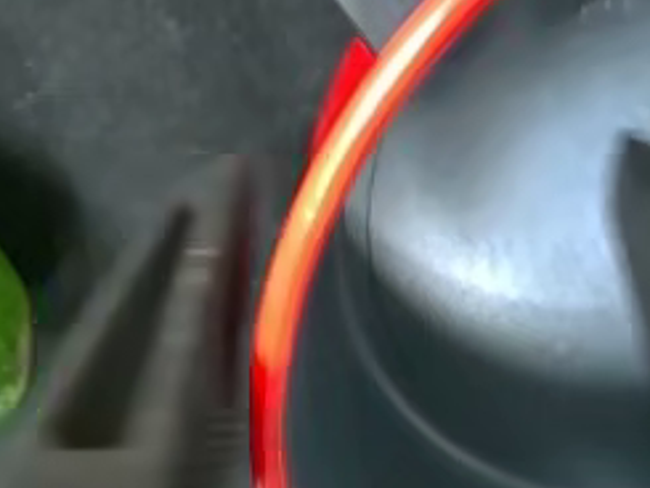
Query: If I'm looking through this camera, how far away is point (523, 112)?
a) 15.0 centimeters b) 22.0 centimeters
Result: a) 15.0 centimeters
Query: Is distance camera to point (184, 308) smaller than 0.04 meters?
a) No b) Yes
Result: a) No
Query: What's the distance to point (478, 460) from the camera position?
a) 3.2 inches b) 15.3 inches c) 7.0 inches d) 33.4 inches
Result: c) 7.0 inches
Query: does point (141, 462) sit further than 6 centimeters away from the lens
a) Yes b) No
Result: a) Yes
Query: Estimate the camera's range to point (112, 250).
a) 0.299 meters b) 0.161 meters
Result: b) 0.161 meters
